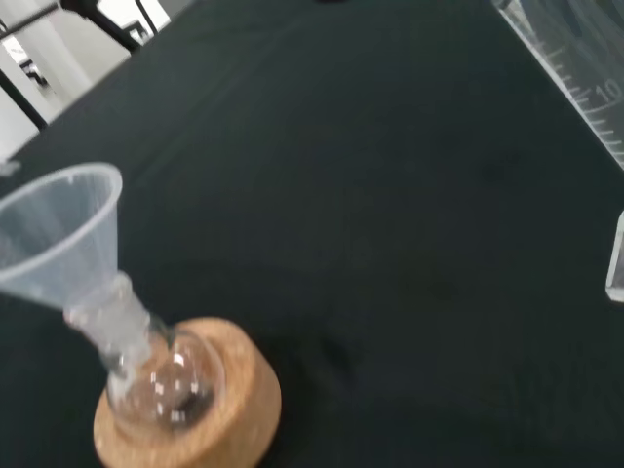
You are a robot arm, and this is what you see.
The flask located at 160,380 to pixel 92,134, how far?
~41.7 centimeters
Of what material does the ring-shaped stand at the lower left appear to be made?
Cork
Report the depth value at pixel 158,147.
~52.1 centimeters
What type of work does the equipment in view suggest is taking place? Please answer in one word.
Chemistry
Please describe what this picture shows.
A plastic funnel sits in the neck of a small round glass flask, which rests on a cork ring on a black surface, with parts of other transparent items visible at the right edge.
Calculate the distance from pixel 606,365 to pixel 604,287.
~4.0 centimeters
